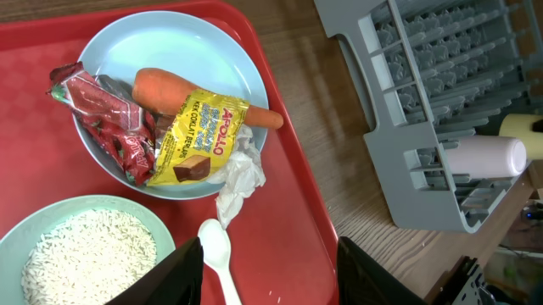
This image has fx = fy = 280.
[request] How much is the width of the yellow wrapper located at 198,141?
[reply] Roughly 0.052 meters.
